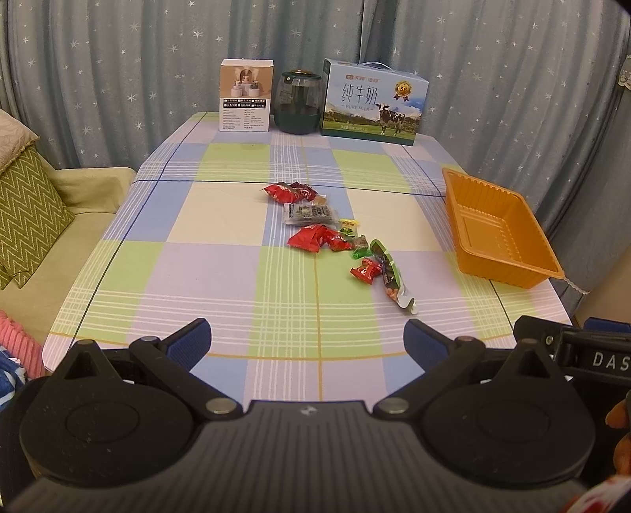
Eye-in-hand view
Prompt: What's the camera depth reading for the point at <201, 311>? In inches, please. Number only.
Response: 12.9

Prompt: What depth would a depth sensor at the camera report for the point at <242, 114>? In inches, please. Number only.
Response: 27.2

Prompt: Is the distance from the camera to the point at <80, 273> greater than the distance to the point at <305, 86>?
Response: No.

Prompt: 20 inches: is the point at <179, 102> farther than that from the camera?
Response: Yes.

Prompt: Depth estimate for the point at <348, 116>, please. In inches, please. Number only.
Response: 28.2

